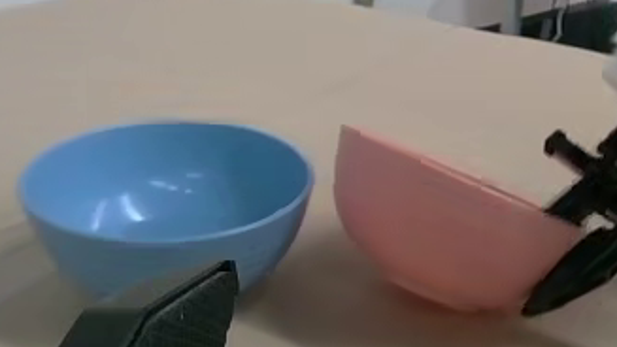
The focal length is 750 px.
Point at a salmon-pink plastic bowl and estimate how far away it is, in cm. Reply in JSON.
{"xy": [451, 238], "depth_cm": 31.1}
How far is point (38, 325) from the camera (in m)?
0.317
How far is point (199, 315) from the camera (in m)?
0.088
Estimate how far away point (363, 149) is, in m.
0.316
